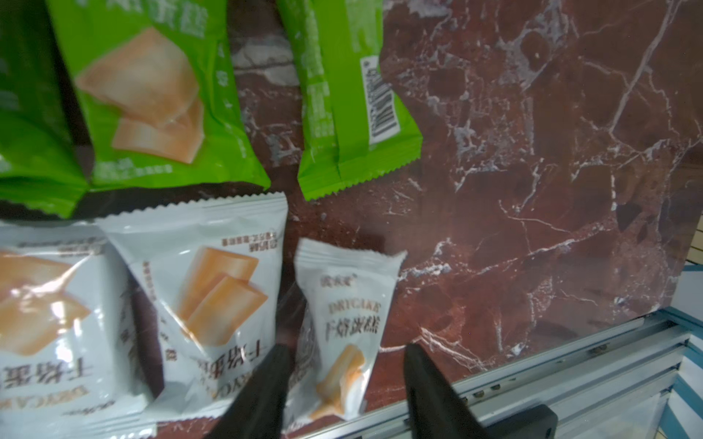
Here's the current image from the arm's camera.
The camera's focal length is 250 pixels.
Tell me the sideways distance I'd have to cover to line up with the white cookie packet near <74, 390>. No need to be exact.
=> Left 9 centimeters.
